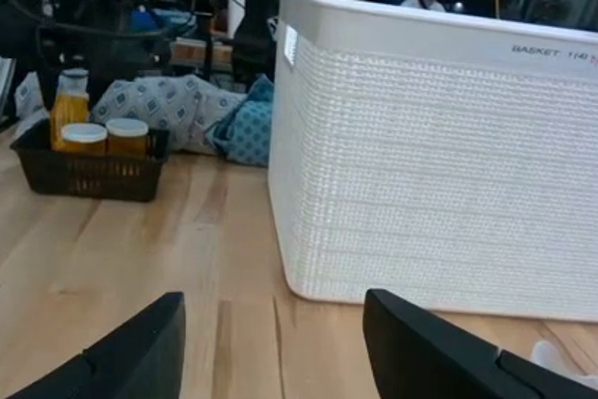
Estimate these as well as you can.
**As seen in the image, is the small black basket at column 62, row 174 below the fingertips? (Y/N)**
N.

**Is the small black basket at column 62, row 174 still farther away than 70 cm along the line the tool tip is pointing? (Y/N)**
N.

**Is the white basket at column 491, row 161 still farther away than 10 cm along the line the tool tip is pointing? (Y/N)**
Y.

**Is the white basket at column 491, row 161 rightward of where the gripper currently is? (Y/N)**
Y.

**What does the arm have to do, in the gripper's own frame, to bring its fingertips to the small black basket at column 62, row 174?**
Left by 7.5 in, down by 2.1 in, forward by 15.0 in.

